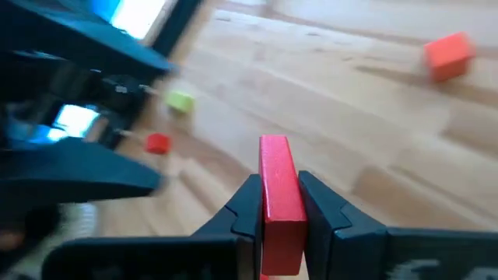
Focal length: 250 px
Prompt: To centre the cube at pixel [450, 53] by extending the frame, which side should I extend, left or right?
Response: right

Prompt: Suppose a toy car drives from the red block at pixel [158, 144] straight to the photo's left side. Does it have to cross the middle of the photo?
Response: no

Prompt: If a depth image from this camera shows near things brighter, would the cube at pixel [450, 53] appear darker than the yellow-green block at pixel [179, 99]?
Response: no

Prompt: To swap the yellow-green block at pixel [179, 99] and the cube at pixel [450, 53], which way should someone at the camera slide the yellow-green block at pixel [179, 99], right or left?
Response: right

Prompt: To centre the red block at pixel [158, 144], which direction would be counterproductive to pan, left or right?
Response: right

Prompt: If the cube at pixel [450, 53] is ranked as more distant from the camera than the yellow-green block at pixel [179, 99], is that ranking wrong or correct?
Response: wrong

